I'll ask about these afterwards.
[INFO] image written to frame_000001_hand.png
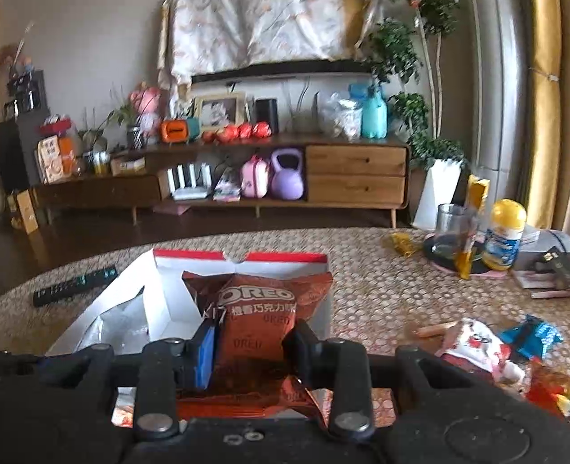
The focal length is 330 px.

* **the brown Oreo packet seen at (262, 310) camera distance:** 0.126 m.
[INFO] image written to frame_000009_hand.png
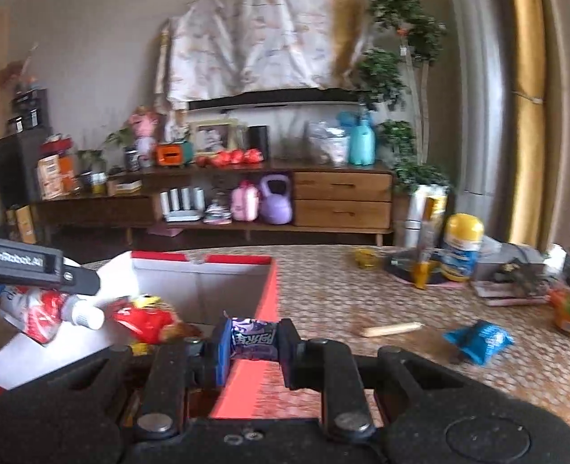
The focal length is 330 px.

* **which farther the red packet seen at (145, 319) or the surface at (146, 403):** The red packet seen at (145, 319).
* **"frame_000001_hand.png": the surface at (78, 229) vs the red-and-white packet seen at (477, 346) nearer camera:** The red-and-white packet seen at (477, 346).
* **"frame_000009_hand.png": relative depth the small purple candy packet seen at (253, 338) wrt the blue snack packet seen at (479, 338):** -0.217 m.
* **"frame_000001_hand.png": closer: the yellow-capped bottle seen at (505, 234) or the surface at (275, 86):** The yellow-capped bottle seen at (505, 234).
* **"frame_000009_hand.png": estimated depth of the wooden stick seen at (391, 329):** 0.410 m.
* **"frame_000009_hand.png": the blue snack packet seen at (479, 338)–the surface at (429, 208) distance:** 0.220 m.
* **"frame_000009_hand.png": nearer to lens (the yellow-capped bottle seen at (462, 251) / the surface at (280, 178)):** The yellow-capped bottle seen at (462, 251).
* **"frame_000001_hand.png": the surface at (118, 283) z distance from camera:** 0.311 m.
